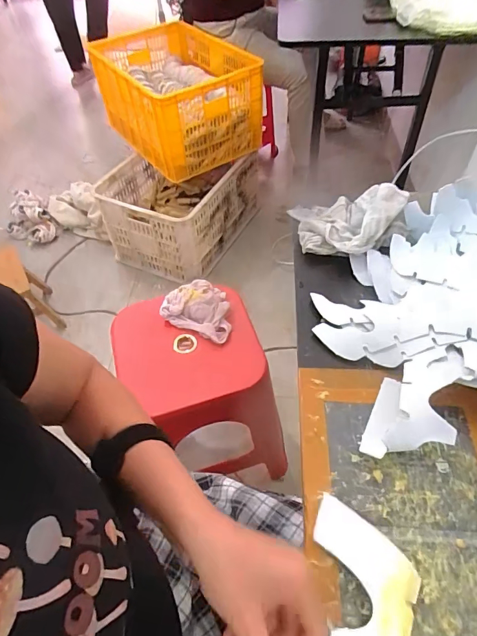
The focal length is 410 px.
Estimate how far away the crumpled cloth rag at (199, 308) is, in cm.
85.5
